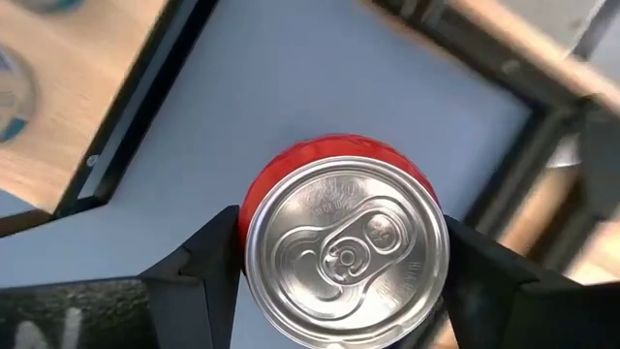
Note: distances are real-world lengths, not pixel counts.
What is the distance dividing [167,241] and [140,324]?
0.636 feet

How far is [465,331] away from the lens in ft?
0.262

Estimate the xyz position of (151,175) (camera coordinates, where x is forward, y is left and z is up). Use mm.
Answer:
(214, 110, 0)

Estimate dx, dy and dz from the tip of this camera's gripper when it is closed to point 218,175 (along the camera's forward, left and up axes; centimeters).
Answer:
(10.6, 7.5, 1.8)

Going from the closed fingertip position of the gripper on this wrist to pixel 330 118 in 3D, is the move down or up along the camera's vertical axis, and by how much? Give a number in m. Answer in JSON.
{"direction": "up", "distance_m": 0.057}

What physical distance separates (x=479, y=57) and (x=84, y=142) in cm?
21.6

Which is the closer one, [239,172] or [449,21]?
[449,21]

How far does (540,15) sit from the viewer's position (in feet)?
0.678

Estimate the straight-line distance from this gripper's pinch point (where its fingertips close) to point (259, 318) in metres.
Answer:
0.155

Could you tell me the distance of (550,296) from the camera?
56mm

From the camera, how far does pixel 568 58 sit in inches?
7.35

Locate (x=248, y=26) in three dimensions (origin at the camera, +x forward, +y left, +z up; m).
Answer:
(0.199, 0.041, 0.095)

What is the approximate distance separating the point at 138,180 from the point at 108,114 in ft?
0.247

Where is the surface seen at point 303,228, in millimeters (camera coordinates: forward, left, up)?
(85, 2, -14)

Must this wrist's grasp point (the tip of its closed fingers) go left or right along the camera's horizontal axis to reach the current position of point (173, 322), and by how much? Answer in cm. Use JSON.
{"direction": "left", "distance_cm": 3.4}

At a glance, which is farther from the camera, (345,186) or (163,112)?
(163,112)

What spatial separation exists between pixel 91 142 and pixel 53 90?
0.028 meters

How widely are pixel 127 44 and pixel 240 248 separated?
0.122m

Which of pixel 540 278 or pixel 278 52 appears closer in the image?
pixel 540 278

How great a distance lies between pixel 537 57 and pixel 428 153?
0.082m

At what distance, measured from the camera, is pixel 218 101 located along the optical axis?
20.6cm

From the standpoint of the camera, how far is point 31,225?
139 mm

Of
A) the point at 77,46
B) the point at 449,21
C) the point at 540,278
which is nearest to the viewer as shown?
the point at 540,278

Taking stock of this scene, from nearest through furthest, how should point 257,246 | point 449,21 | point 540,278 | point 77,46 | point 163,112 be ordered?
point 540,278
point 257,246
point 77,46
point 449,21
point 163,112

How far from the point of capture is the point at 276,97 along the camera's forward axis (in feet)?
0.682

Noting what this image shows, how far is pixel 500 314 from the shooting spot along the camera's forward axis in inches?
2.64

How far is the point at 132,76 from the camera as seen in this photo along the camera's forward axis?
15.2 cm
